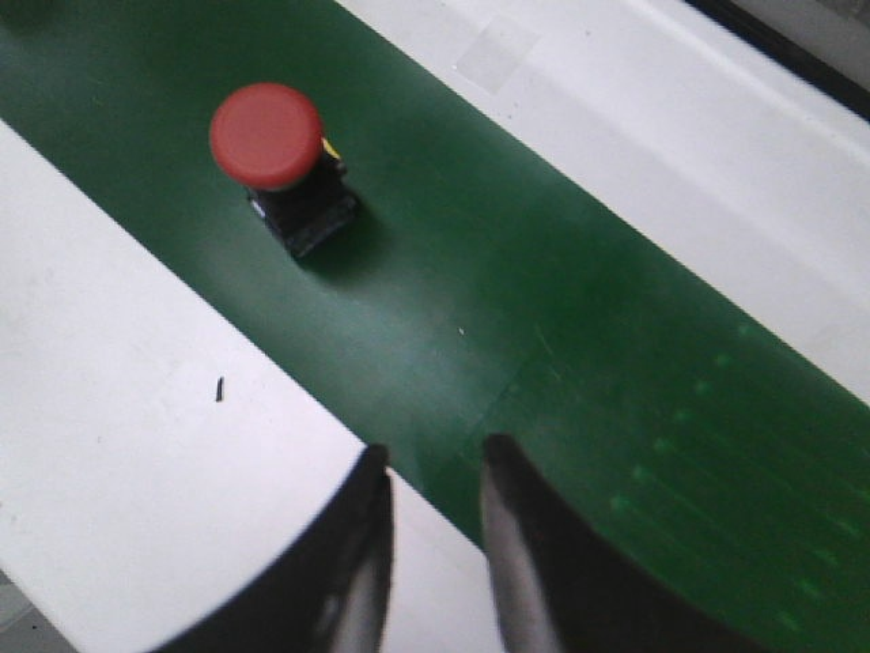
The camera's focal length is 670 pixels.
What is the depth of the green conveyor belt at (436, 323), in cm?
29.6
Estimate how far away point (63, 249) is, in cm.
37.4
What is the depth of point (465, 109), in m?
0.313
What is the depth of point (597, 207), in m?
0.299
